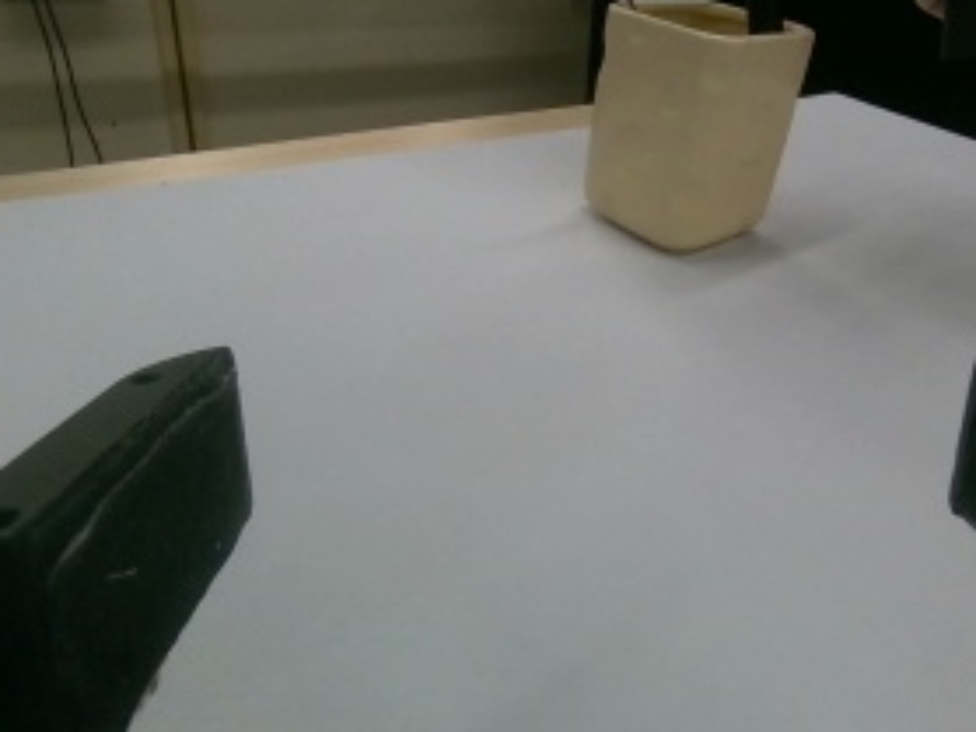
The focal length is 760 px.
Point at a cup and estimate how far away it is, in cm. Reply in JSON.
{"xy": [694, 124], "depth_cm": 34.8}
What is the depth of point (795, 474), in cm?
25.7
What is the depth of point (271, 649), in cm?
18.5
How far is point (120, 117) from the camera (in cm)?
135.6
